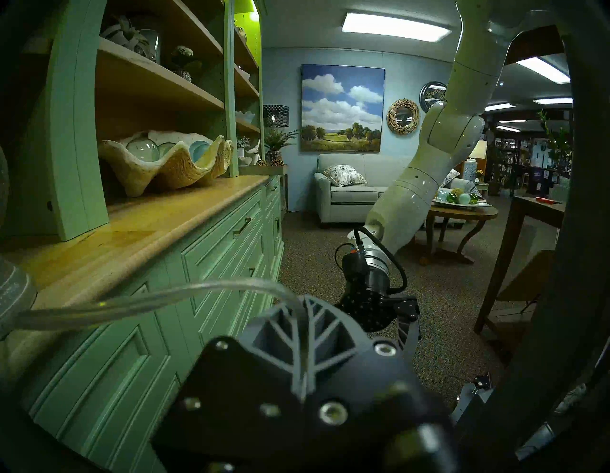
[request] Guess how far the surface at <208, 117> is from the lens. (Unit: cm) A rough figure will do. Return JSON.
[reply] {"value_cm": 105}
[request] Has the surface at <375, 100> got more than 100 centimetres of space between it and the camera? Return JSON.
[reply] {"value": true}
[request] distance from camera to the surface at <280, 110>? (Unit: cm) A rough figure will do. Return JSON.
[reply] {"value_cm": 302}
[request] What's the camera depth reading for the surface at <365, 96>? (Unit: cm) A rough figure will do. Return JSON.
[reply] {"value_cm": 307}
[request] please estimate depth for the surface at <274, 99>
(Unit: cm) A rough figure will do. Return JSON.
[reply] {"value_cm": 304}
